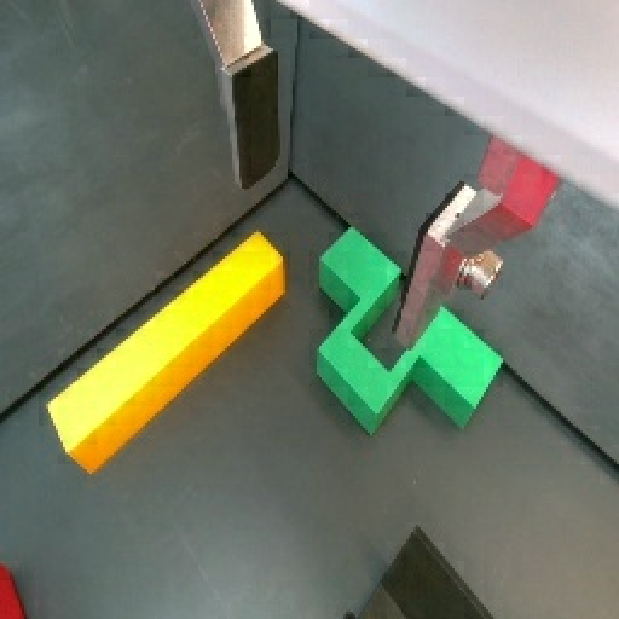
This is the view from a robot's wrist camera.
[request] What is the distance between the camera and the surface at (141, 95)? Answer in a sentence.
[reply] The camera is separated from the surface at (141, 95) by 11.2 in.
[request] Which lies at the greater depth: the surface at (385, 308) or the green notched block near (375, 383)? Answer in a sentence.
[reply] Of the surface at (385, 308) and the green notched block near (375, 383), the more distant from the viewpoint is the surface at (385, 308).
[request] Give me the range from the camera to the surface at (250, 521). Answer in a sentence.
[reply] The surface at (250, 521) appears at a camera distance of 10.8 in.
